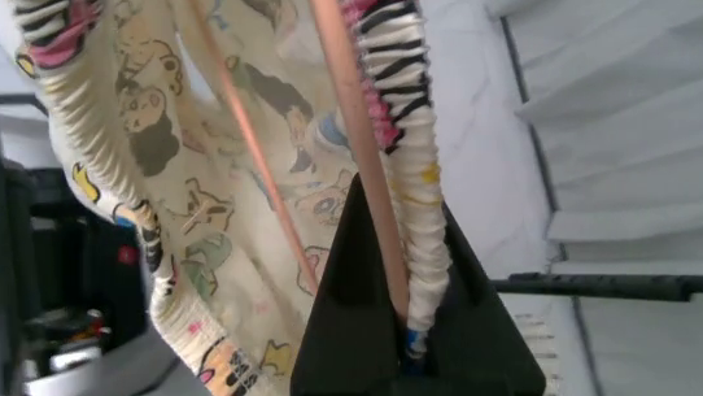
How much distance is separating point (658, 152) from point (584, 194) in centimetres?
24.9

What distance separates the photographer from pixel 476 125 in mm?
1355

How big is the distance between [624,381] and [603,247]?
0.420 m

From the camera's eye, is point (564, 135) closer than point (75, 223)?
No

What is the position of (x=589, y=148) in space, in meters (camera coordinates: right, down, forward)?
(0.736, -0.153, 1.283)

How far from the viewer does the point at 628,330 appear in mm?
1229

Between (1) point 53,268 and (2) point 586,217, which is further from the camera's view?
(2) point 586,217

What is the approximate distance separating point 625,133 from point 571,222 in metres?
0.307

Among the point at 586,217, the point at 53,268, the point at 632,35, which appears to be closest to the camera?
the point at 53,268

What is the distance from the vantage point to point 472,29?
1.413 metres

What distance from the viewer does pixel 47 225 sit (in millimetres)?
699

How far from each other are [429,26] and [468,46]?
0.513 feet

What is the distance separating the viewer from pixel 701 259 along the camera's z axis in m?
1.017

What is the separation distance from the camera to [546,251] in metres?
1.383

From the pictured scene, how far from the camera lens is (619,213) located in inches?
47.33

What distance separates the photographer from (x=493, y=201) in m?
1.335

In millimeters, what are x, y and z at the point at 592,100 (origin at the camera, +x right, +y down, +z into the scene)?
(718, -290, 1233)

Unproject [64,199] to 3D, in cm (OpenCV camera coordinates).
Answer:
(-49.2, 0.2, 71.6)

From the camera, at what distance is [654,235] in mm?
1093

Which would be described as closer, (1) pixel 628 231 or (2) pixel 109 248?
(2) pixel 109 248

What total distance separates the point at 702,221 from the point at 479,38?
2.760ft

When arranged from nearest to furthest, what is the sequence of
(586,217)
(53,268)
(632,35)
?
(53,268) → (632,35) → (586,217)

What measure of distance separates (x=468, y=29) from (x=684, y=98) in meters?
0.664
